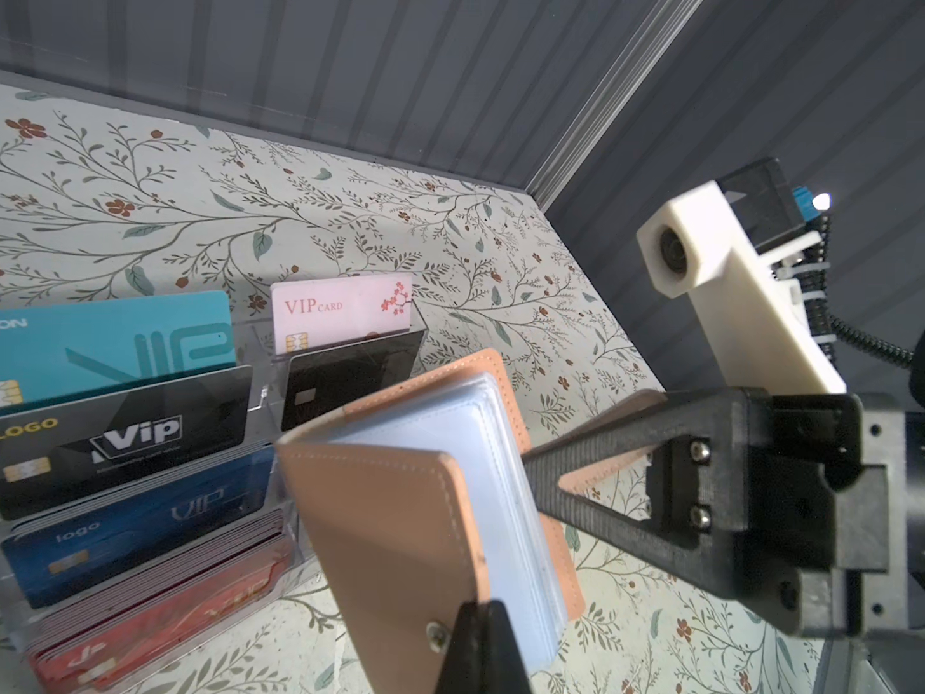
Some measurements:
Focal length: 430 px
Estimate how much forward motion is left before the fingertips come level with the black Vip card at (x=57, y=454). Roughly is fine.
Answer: 7 cm or so.
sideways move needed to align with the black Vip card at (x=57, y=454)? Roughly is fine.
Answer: About 15 cm to the left, I think.
